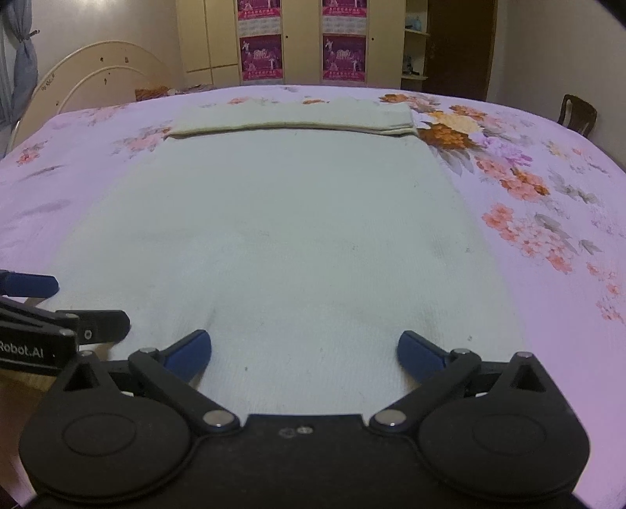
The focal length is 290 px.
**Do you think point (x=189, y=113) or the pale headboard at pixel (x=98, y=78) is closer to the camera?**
Point (x=189, y=113)

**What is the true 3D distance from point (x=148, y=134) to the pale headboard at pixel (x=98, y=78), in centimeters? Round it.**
About 152cm

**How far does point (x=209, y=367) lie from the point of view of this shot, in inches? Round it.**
About 5in

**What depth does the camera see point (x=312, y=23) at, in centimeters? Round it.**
About 188cm

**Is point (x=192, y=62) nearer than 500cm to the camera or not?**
Yes

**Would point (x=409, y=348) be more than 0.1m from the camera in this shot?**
Yes

